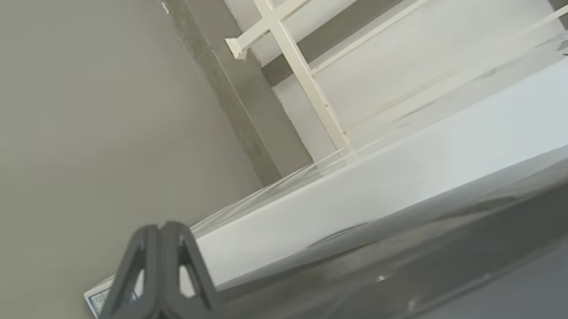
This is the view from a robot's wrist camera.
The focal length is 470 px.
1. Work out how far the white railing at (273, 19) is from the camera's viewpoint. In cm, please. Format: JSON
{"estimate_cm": 94.3}
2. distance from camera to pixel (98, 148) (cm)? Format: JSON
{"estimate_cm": 78.7}
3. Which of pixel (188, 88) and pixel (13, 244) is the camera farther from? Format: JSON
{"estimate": "pixel (188, 88)"}
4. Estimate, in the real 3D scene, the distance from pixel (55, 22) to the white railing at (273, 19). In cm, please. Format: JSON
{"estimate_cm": 42.8}
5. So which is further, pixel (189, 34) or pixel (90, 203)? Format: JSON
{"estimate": "pixel (189, 34)"}
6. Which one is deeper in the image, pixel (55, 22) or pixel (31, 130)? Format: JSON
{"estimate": "pixel (55, 22)"}
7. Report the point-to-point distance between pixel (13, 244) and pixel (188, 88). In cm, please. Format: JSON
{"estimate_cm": 56.4}
